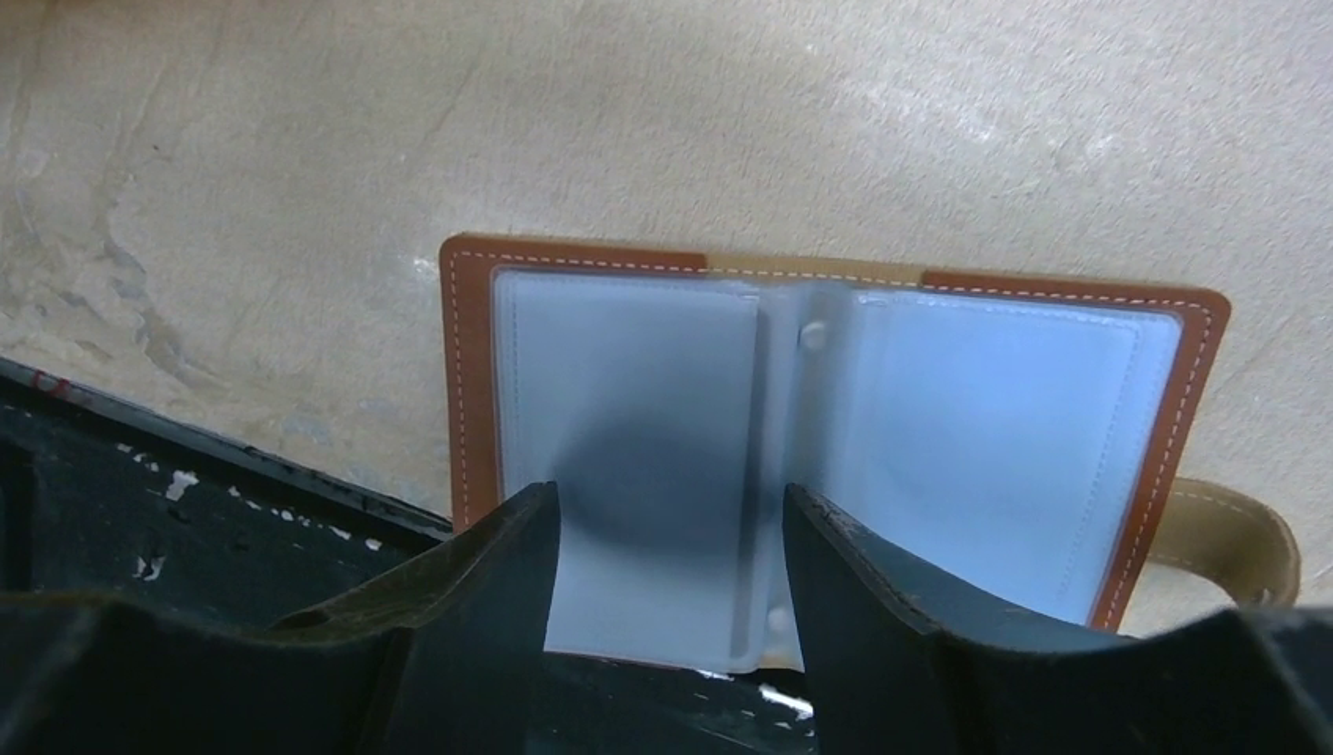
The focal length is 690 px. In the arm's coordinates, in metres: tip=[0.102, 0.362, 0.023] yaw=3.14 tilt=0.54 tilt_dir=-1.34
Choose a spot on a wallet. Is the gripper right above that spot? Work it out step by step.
Wallet: at (678, 381)
Where the gripper would land: (674, 495)
Offset right in the picture ≈ 0.001 m
Offset up in the picture ≈ 0.027 m
Picture right, in the arm's axes = (cos(yaw), sin(yaw)) = (cos(3.14), sin(3.14)) = (-1.000, 0.002)
Picture up, in the arm's axes = (-sin(yaw), cos(yaw)) = (-0.002, -1.000)
Move = offset right · picture right + offset up · picture up = 0.001 · (-1.000, 0.002) + 0.027 · (-0.002, -1.000) = (-0.001, -0.027) m
New position = tip + move = (0.102, 0.362) + (-0.001, -0.027) = (0.101, 0.335) m
Distance to move = √((-0.001)² + (-0.027)²) = 0.027 m
Lined up (within 0.02 m)? 0.027 ≥ 0.02, so no
